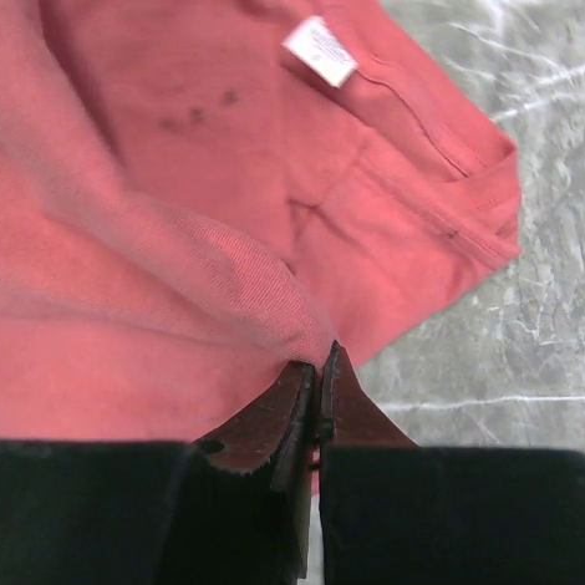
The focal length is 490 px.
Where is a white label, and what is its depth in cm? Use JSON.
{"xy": [311, 42], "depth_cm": 20.4}
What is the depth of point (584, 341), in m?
0.265
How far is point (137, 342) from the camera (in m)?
0.183
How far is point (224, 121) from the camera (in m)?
0.206
